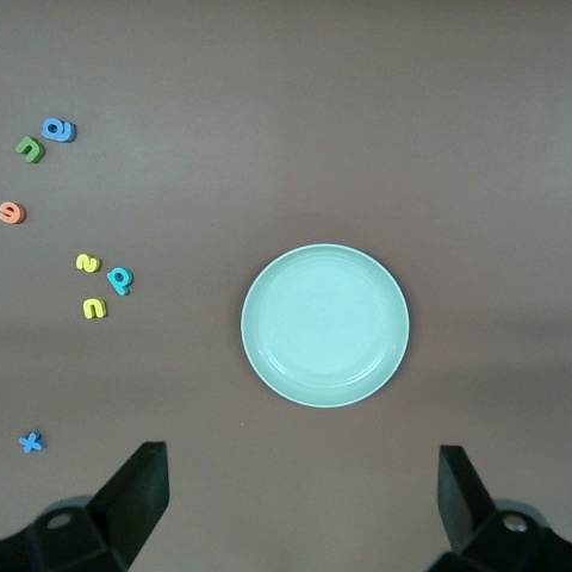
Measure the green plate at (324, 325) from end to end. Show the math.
Real span ≈ 19.8 cm
Edge pixels: (245, 303), (405, 348)
Apparent span = √((405 − 245)² + (348 − 303)²) = 166 px
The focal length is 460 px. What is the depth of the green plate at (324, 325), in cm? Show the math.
Distance from the camera = focal length × real span ÷ apparent span = 460 × 19.8 ÷ 166 = 54.9 cm
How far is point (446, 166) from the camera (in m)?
0.536
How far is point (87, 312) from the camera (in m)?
0.570
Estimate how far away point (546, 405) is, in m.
0.577
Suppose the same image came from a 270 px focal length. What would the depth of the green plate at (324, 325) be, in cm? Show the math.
Distance from the camera = focal length × real span ÷ apparent span = 270 × 19.8 ÷ 166 = 32.2 cm
